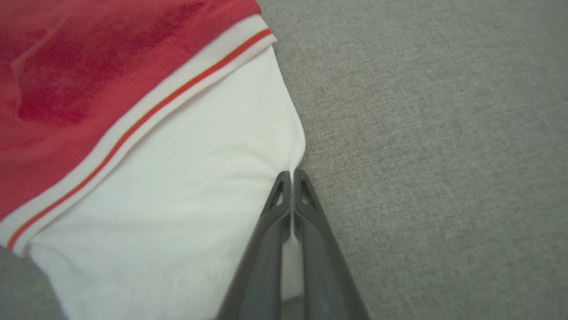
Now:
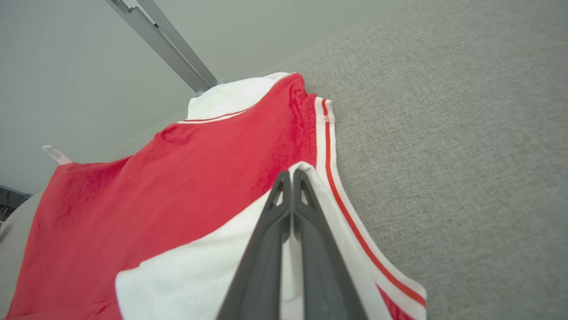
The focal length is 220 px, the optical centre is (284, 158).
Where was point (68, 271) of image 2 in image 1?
out of view
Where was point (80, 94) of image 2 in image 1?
out of view
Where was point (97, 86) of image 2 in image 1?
out of view
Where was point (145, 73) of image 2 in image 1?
out of view
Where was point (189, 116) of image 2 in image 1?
out of view
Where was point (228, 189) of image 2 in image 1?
out of view
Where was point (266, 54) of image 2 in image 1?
out of view
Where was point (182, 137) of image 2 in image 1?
out of view
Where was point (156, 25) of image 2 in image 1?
out of view
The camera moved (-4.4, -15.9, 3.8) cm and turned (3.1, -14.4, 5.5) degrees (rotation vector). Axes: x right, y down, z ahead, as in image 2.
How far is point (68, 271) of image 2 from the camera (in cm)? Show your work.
In image 1: out of view, so can't triangulate
Estimated depth ≈ 21.1 cm
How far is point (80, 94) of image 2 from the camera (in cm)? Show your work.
In image 1: out of view, so can't triangulate
Estimated depth ≈ 57.0 cm
